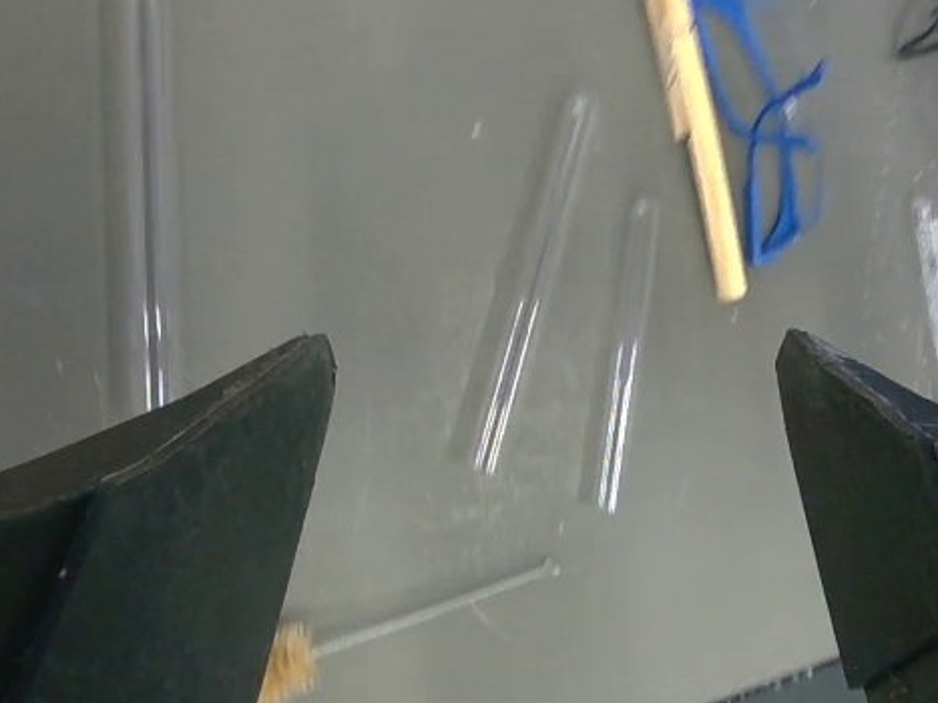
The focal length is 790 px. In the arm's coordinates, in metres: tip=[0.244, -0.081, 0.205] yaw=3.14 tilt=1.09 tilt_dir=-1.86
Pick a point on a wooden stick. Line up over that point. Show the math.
Wooden stick: at (667, 9)
Going straight down, the gripper lands at: (335, 360)
Offset right in the image ≈ 0.154 m
Offset up in the image ≈ 0.173 m
Image right, in the arm's axes = (cos(yaw), sin(yaw)) = (cos(3.14), sin(3.14)) = (-1.000, 0.002)
Image up, in the arm's axes = (-sin(yaw), cos(yaw)) = (-0.002, -1.000)
Move = offset right × image right + offset up × image up = 0.154 × (-1.000, 0.002) + 0.173 × (-0.002, -1.000) = (-0.154, -0.173) m
Target = tip + move = (0.244, -0.081) + (-0.154, -0.173) = (0.090, -0.254) m
Distance to move = √((-0.154)² + (-0.173)²) = 0.232 m
Already lined up (within 0.02 m)? 0.232 ≥ 0.02, so no
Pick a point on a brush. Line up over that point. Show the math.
Brush: at (292, 657)
Going straight down, the gripper lands at: (335, 360)
Offset right in the image ≈ -0.014 m
Offset up in the image ≈ -0.111 m
Image right, in the arm's axes = (cos(yaw), sin(yaw)) = (cos(3.14), sin(3.14)) = (-1.000, 0.002)
Image up, in the arm's axes = (-sin(yaw), cos(yaw)) = (-0.002, -1.000)
Move = offset right × image right + offset up × image up = -0.014 × (-1.000, 0.002) + (-0.111) × (-0.002, -1.000) = (0.014, 0.111) m
Target = tip + move = (0.244, -0.081) + (0.014, 0.111) = (0.258, 0.030) m
Distance to move = √(0.014² + 0.111²) = 0.112 m
Already lined up (within 0.02 m)? 0.112 ≥ 0.02, so no
